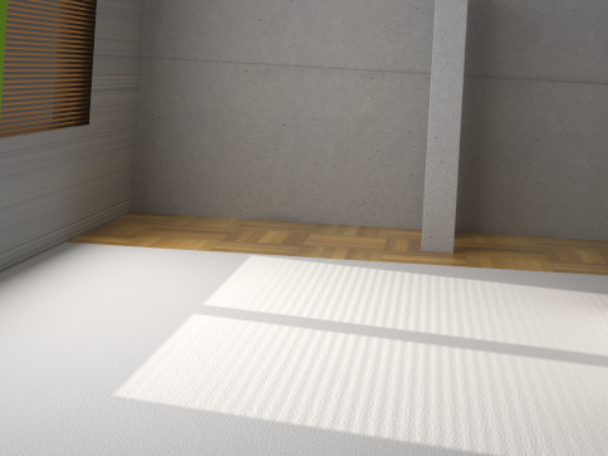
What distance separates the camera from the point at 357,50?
768cm

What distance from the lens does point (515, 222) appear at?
7.72 metres

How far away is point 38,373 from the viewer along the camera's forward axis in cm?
403

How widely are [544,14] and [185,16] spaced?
252 cm

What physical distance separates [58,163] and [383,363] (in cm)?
281

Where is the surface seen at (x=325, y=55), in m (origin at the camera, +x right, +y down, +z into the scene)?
(0.15, -1.20, 7.72)

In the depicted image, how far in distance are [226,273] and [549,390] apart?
232cm

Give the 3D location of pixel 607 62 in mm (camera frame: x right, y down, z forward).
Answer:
(2101, -1132, 7492)

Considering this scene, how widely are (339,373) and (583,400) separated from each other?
872 millimetres

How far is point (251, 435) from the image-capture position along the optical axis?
347 centimetres

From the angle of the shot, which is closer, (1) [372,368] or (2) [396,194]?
(1) [372,368]

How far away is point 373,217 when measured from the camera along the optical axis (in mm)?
7836

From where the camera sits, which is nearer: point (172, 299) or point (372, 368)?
point (372, 368)

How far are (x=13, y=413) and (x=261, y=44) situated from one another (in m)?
4.58

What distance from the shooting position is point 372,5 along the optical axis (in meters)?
7.63

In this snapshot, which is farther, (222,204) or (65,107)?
(222,204)

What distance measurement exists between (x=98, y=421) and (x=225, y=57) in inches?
181

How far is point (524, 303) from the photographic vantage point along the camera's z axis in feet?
18.0

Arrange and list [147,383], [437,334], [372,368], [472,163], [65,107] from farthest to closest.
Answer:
[472,163] > [65,107] > [437,334] > [372,368] > [147,383]

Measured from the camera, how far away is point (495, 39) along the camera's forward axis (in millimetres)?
7561

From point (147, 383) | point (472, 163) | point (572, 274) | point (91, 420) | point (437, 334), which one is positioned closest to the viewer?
point (91, 420)

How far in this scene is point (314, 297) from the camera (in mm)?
5439

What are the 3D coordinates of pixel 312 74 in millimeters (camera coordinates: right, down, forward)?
(53, -1066, 7743)
